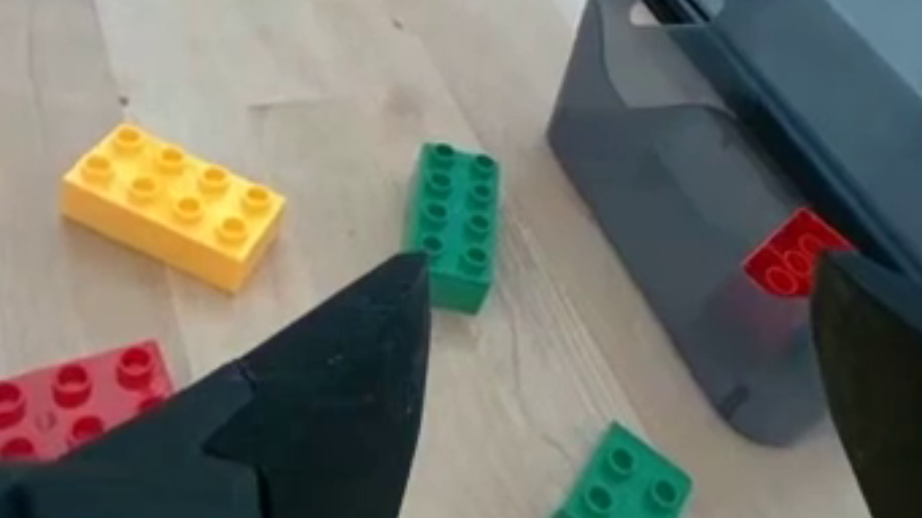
(1) If you counted objects on each side of the photo's vertical midline, which side's count, left or right, would leave out the red block seen at (47,411)?
Solution: Right.
(2) If the red block seen at (47,411) were knocked straight sideways toward the farther of the photo's left and right edges, which edge would it head for, left or right?
Solution: Right.
